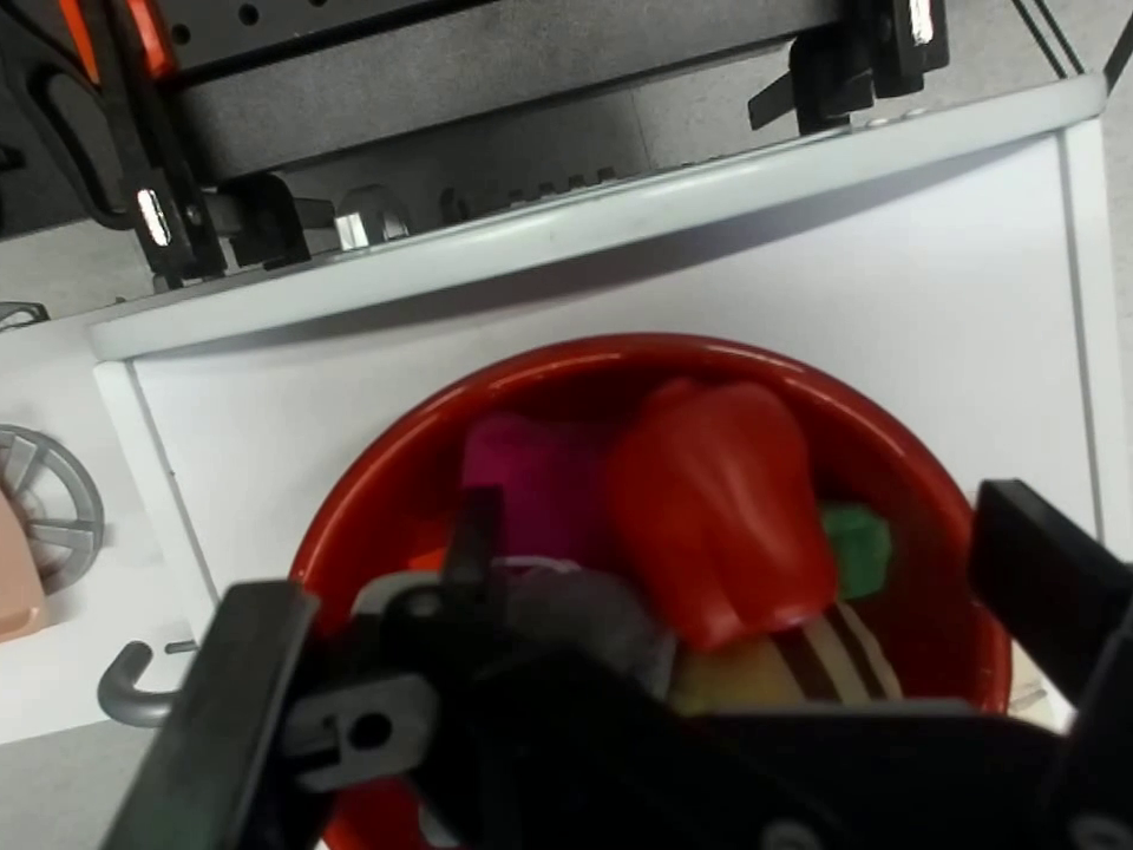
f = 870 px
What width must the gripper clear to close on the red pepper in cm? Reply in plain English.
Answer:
Maybe 3.8 centimetres.
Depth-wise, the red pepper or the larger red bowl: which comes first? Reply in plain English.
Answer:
Going with the red pepper.
